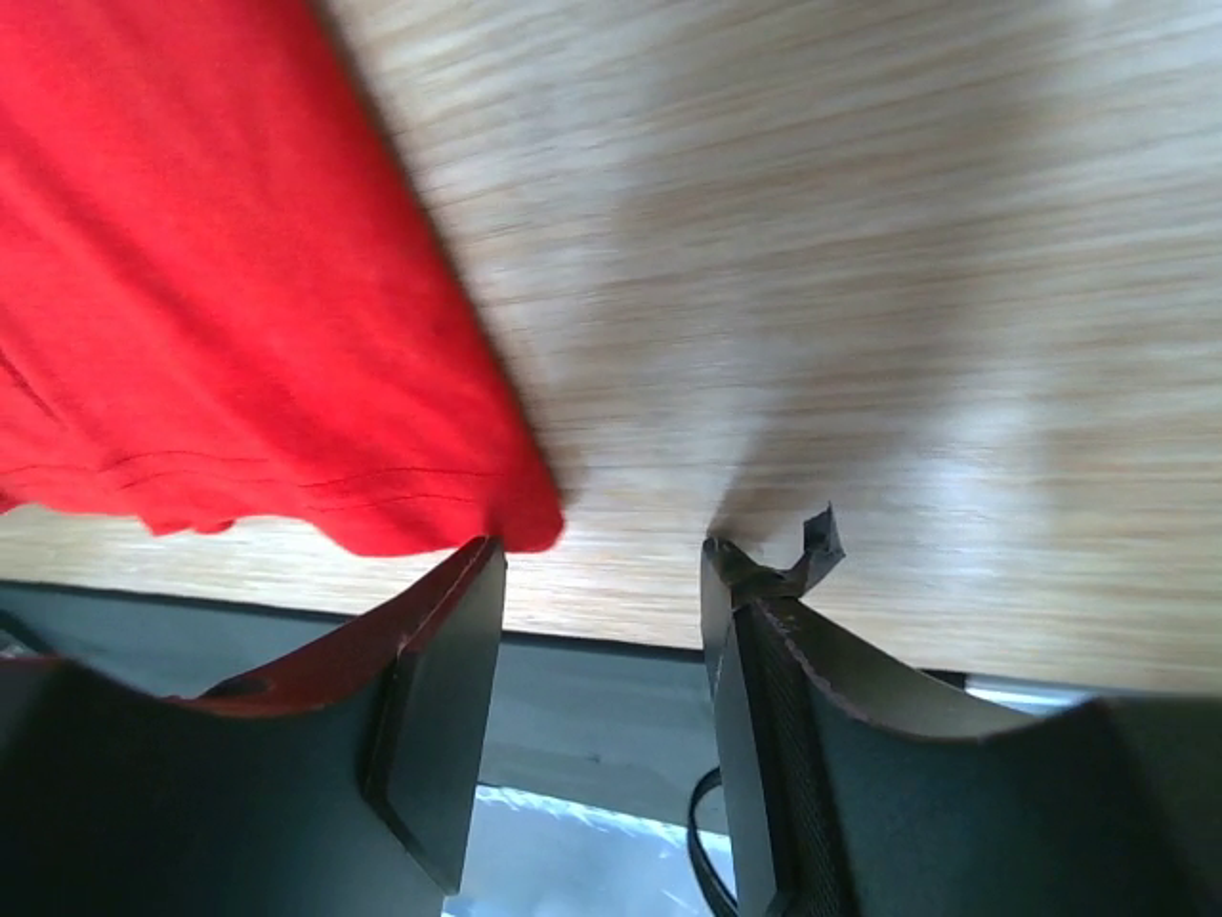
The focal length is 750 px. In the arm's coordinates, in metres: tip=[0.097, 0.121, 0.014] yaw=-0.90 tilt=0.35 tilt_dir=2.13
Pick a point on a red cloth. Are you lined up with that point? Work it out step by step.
Red cloth: at (239, 333)
Going straight down, the gripper lands at: (610, 525)
Offset right in the image ≈ -0.068 m
Offset up in the image ≈ 0.038 m
Image right, in the arm's axes = (cos(yaw), sin(yaw)) = (cos(-0.90), sin(-0.90)) = (0.622, -0.783)
Image up, in the arm's axes = (-sin(yaw), cos(yaw)) = (0.783, 0.622)
Move = offset right × image right + offset up × image up = -0.068 × (0.622, -0.783) + 0.038 × (0.783, 0.622) = (-0.013, 0.077) m
Target = tip + move = (0.097, 0.121) + (-0.013, 0.077) = (0.084, 0.198) m
Distance to move = √((-0.013)² + 0.077²) = 0.078 m
Lined up (within 0.02 m)? 0.078 ≥ 0.02, so no
